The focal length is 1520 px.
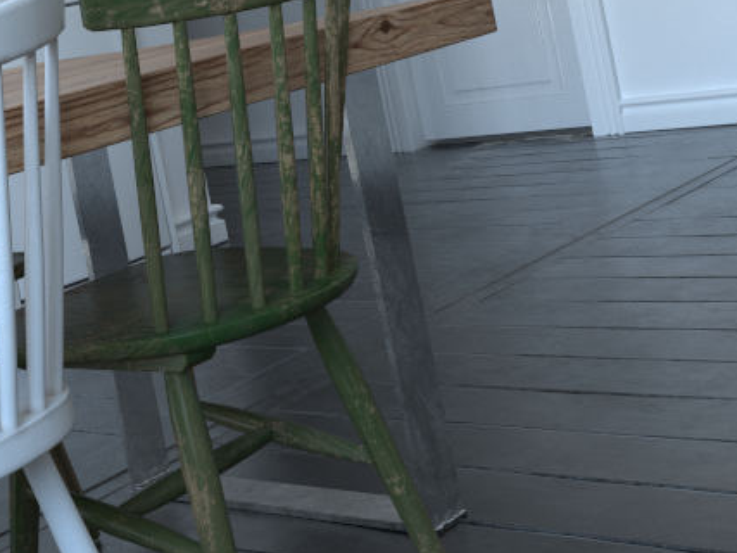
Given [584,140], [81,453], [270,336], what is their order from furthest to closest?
[584,140] > [270,336] > [81,453]

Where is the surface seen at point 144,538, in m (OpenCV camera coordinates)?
(-0.25, 0.28, 1.74)

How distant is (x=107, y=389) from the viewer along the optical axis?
326cm

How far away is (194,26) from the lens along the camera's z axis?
6.52m

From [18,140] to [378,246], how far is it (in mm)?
750

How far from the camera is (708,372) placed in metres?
2.65

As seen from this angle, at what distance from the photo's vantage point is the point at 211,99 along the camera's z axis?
5.42 feet

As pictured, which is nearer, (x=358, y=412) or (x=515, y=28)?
(x=358, y=412)

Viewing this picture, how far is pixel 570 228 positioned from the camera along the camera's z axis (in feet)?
13.0

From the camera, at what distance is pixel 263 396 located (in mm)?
2977

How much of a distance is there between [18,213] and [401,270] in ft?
7.12

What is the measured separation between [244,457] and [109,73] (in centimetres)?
51

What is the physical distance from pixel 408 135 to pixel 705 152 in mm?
1520

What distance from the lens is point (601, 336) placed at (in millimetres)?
2977

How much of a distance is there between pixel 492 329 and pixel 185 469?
1555 millimetres

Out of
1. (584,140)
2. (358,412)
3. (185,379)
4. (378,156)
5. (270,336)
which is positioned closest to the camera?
(185,379)

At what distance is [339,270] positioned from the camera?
1791 mm

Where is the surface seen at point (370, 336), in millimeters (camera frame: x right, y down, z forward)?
(1, 120, 3271)

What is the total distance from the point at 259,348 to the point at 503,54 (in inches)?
102

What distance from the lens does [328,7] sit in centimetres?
174

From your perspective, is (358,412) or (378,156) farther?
(378,156)

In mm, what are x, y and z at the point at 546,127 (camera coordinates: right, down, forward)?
(651, -548, 5635)

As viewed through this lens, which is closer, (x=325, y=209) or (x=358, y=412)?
(x=325, y=209)
